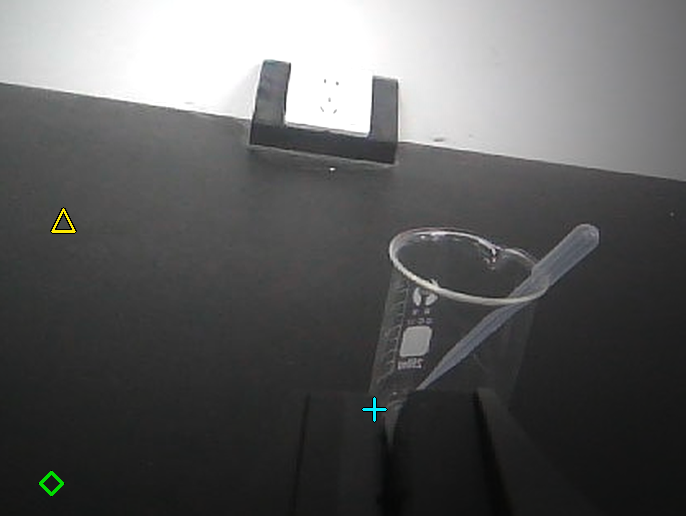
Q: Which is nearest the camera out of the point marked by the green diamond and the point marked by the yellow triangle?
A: I'd say the point marked by the green diamond.
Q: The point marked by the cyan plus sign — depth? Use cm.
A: About 11.4 cm.
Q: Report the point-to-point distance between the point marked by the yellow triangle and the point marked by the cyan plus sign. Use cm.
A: Approximately 51.4 cm.
